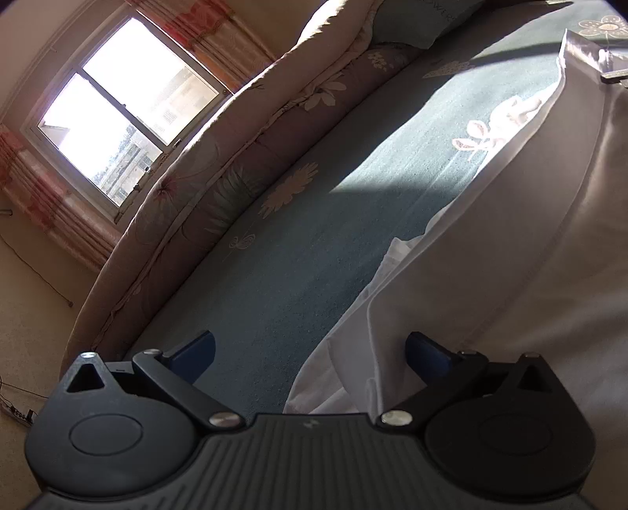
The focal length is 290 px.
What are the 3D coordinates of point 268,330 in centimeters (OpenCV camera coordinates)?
(-4.6, 7.3, 29.8)

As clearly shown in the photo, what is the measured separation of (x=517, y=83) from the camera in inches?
9.69

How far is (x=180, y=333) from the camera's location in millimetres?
486

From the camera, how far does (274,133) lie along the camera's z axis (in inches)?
25.97

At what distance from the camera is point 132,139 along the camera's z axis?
2.016 meters

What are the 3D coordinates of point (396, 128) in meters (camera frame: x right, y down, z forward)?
(0.130, -0.203, 0.400)

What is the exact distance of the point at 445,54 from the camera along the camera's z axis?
48.0 cm

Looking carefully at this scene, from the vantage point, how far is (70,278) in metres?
1.696

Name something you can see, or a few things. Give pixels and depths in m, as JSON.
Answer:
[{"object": "bed", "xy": [298, 275], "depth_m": 0.326}, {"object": "rolled floral quilt", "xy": [243, 130], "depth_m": 0.641}]

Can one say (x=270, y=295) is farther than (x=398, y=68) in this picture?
No

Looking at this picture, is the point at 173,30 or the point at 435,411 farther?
the point at 173,30

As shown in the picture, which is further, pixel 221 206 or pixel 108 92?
pixel 108 92

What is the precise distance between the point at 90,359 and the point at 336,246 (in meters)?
0.263

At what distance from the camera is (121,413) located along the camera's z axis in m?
0.053

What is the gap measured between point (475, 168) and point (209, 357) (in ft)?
0.854

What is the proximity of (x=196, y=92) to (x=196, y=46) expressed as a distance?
1.613 ft

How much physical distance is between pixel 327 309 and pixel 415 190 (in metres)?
0.148

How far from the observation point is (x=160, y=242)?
26.54 inches
